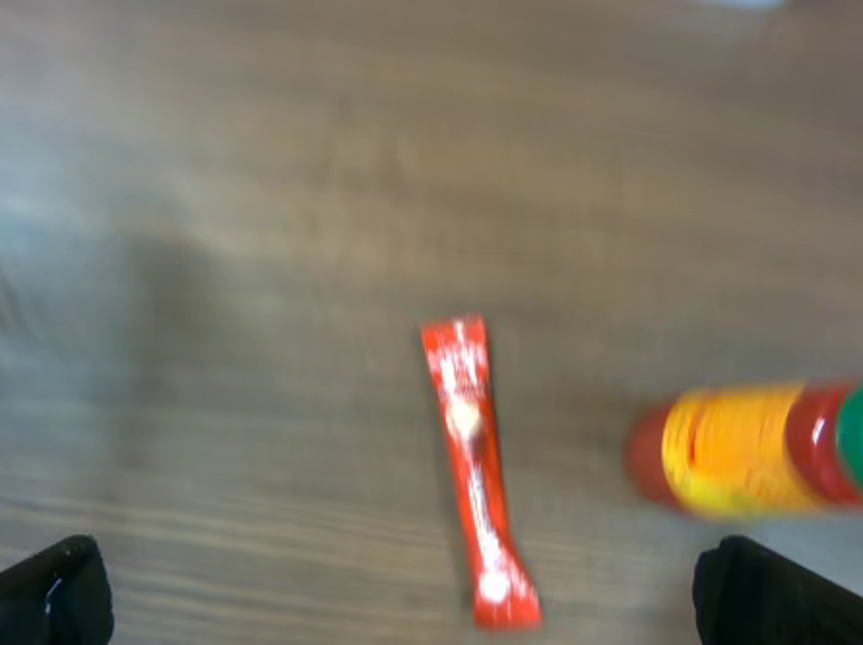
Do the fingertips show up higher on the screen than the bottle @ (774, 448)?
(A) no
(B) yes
A
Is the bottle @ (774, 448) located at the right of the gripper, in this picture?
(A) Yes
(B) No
A
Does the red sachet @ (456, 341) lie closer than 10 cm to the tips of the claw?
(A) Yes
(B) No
B
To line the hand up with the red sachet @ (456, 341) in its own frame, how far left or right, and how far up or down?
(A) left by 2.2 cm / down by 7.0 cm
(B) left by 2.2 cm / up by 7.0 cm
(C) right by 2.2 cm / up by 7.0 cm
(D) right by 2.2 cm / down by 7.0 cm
D
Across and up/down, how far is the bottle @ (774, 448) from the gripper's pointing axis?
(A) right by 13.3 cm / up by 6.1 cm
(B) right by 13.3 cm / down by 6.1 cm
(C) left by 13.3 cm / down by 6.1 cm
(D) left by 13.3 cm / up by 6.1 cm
B
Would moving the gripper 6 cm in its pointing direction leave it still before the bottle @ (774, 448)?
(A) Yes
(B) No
A
